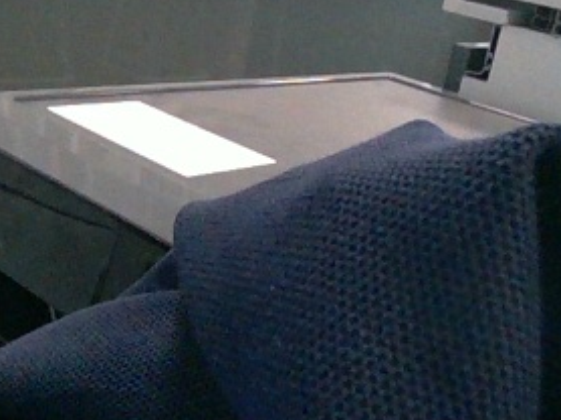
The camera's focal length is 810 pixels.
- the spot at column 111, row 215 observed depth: 0.352 m.
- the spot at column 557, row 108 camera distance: 0.783 m.
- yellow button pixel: Not in this picture.
